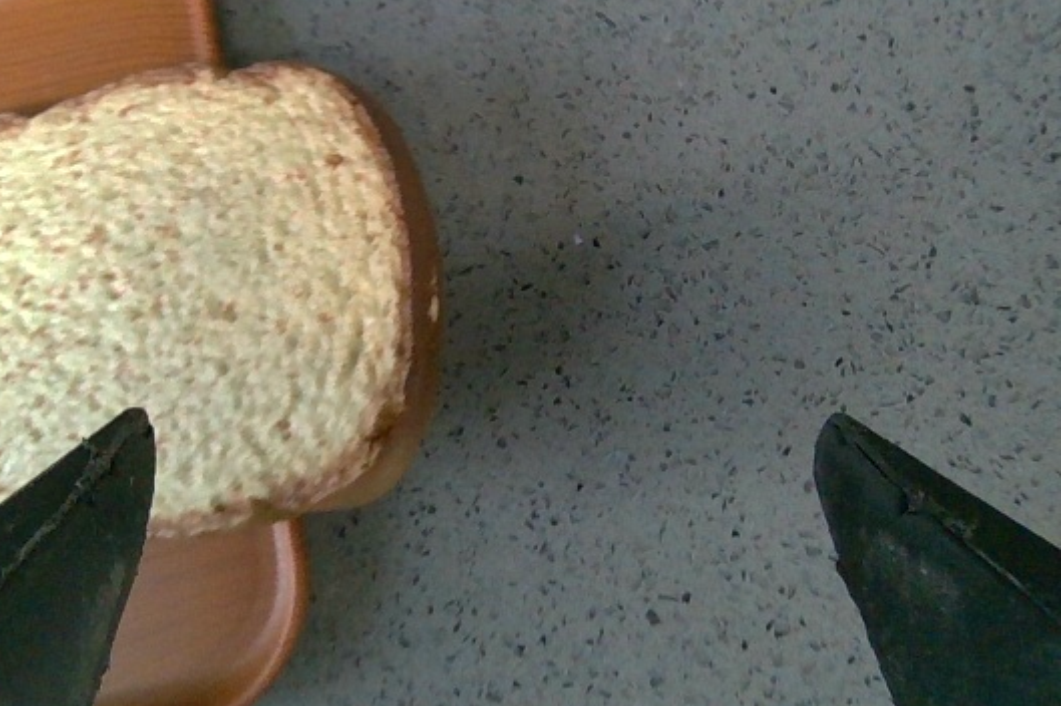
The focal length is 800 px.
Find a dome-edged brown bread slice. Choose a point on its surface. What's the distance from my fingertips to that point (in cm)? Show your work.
Where the fingertips would meet: pixel (482, 435), depth ≈ 10.0 cm
Dome-edged brown bread slice: pixel (199, 245), depth ≈ 18.1 cm
Forward = object depth - fingertip depth = 18.1 - 10.0 = 8.1 cm
Right of the fingertips ≈ -5.8 cm
Down from the fingertips ≈ -2.5 cm
Straight-line distance = √(forward² + right² + down²) = √(8.1² + (-5.8)² + (-2.5)²) = 10.3 cm
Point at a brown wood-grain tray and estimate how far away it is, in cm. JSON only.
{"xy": [21, 27], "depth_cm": 24.1}
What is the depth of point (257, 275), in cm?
17.5
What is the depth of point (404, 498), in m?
0.20
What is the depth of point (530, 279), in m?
0.20
